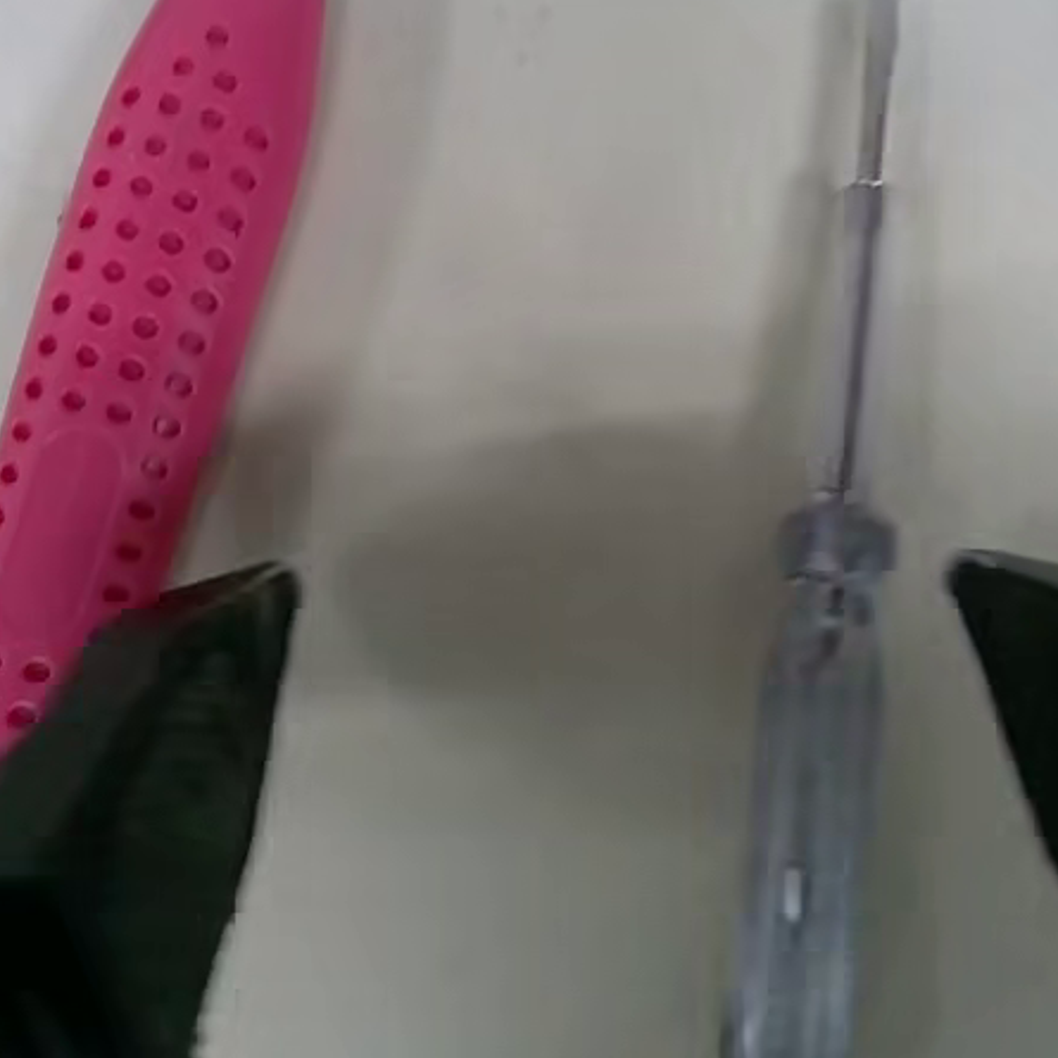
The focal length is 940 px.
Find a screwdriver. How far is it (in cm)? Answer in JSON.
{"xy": [184, 196], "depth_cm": 10.3}
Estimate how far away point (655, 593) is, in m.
0.107
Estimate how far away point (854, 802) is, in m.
0.094
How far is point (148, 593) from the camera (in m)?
0.104
